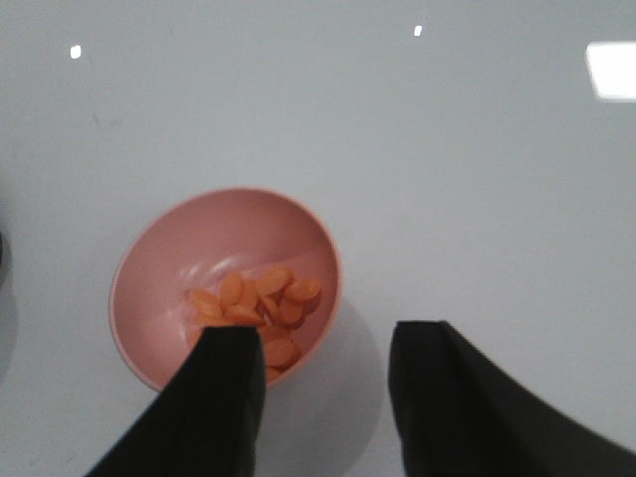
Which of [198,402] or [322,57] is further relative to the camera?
[322,57]

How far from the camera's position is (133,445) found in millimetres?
73

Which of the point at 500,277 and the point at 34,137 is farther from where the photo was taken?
the point at 34,137

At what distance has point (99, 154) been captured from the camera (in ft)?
1.406

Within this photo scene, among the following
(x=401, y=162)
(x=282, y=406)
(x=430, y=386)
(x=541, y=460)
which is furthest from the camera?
(x=401, y=162)

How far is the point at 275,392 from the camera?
304mm

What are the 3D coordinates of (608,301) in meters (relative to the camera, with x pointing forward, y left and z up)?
(0.311, -0.185, -0.047)

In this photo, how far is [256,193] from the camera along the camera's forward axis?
0.315 meters

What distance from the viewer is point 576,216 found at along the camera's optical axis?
1.133ft

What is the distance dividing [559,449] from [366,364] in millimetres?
244

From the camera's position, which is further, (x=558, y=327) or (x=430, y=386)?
(x=558, y=327)

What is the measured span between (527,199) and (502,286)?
2.94 inches

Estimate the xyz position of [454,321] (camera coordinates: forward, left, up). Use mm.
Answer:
(314, -89, -60)

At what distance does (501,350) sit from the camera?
0.991 feet

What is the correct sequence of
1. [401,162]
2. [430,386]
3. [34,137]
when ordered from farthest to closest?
[34,137] → [401,162] → [430,386]

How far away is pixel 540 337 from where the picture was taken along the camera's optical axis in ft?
0.997

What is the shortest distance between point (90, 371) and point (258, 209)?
15.4cm

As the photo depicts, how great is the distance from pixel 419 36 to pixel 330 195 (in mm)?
197

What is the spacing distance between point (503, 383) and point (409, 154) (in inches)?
12.61

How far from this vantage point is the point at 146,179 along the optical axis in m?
0.407

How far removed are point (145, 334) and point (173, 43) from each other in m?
0.324

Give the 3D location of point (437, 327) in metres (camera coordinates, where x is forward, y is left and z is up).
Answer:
(0.108, -0.027, -0.022)

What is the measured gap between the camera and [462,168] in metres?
0.377
